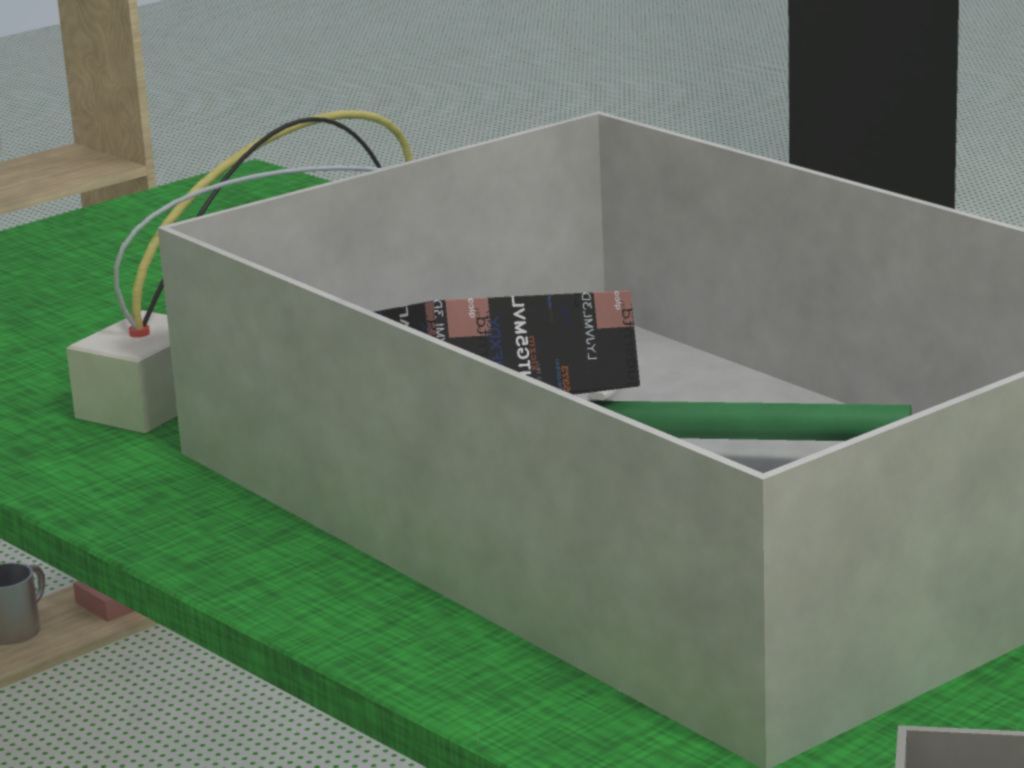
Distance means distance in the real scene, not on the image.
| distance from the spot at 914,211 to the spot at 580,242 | 1 foot |
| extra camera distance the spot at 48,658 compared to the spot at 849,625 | 6 feet |
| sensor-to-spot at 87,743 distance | 9 feet |
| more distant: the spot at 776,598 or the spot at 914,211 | The spot at 914,211 |
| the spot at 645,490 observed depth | 4 feet |
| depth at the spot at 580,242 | 6 feet |
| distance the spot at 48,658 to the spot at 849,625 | 6 feet |
